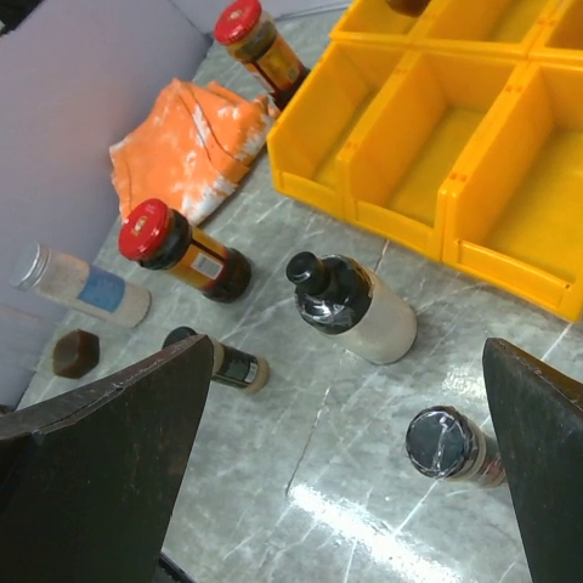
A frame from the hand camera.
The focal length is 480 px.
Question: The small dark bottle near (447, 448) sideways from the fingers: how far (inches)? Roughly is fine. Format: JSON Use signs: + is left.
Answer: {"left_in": -2}

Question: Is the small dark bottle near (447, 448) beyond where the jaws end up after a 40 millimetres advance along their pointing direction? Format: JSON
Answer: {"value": false}

